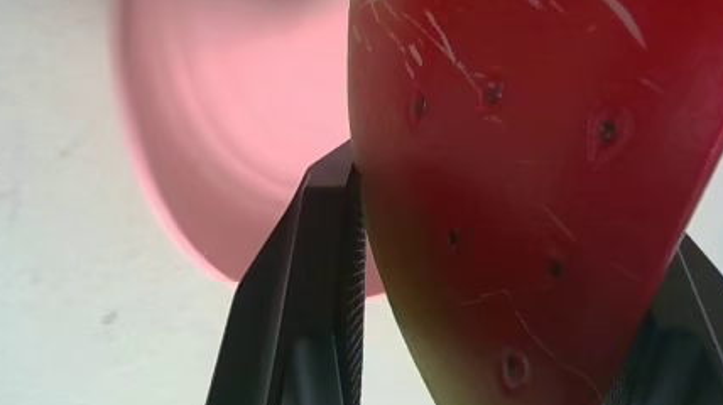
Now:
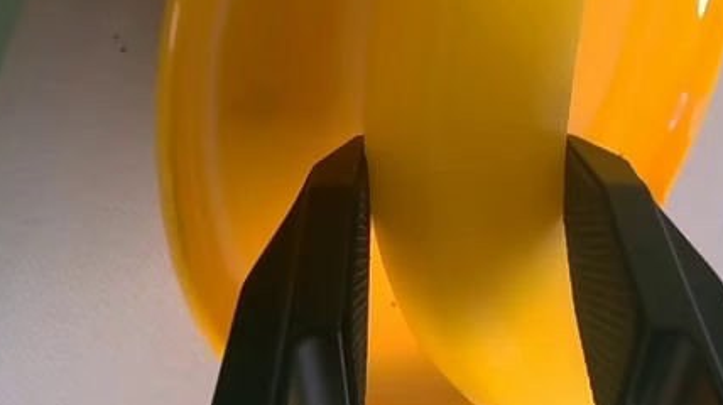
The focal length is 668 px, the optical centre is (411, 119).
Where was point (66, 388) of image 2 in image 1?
out of view
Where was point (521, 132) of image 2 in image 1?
out of view
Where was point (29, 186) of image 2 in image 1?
out of view
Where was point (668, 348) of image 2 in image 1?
on the gripper
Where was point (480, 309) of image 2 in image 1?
out of view
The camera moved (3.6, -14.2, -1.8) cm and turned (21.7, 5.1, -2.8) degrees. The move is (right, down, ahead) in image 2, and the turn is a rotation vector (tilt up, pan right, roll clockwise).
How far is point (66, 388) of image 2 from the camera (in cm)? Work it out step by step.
Same point in image 1: out of view, so can't triangulate
Depth by eye ≈ 12.1 cm
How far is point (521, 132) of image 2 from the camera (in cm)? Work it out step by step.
Same point in image 1: out of view, so can't triangulate
Depth by eye ≈ 11.3 cm
